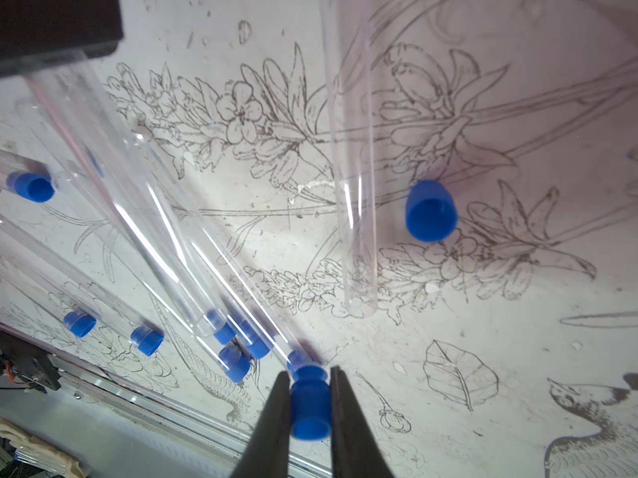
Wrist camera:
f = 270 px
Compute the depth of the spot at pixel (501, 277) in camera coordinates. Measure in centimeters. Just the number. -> 11.0
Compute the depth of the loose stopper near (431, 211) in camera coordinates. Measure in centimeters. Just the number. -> 8.6
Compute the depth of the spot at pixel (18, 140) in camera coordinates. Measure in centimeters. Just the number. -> 15.5
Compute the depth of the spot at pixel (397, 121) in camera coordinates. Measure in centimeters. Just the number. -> 9.4
